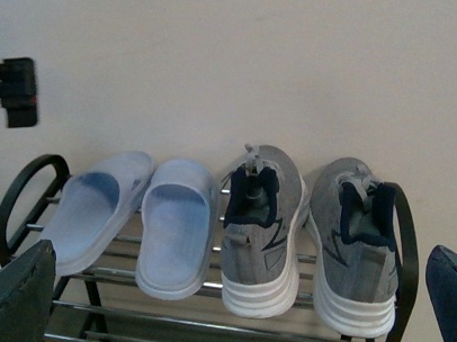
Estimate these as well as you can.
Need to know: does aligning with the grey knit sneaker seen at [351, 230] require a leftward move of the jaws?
nope
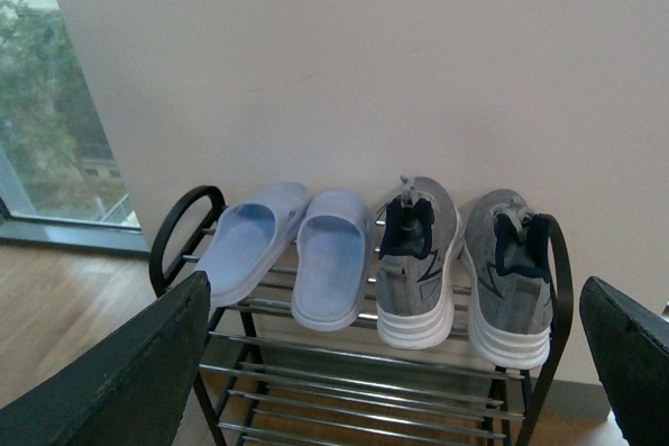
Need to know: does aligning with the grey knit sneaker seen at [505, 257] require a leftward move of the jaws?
nope
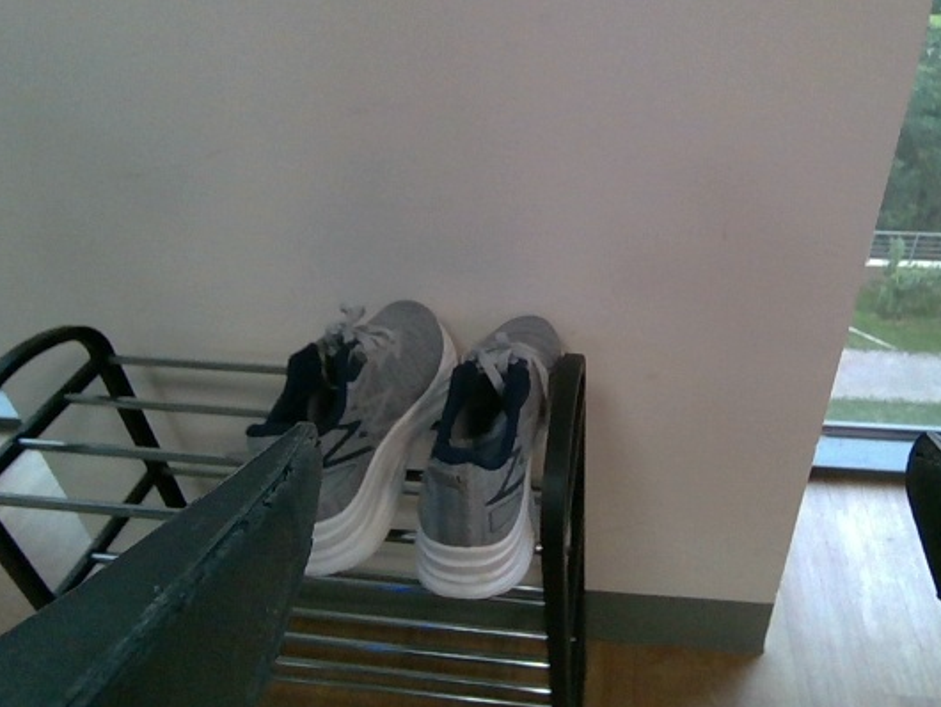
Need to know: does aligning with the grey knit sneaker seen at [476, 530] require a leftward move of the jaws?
yep
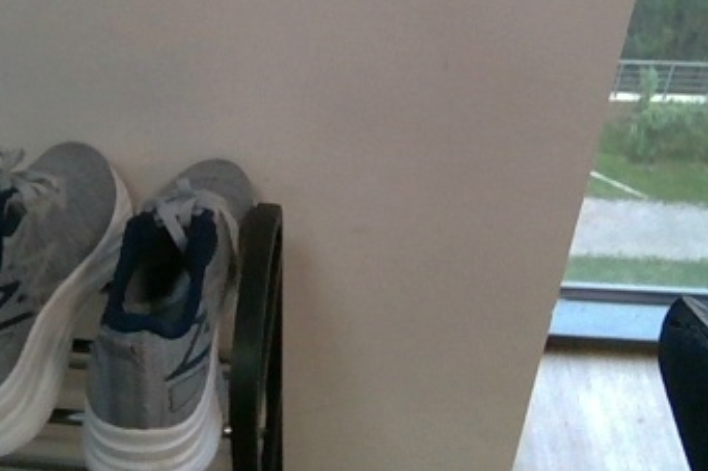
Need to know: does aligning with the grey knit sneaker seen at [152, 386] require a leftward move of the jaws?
yep
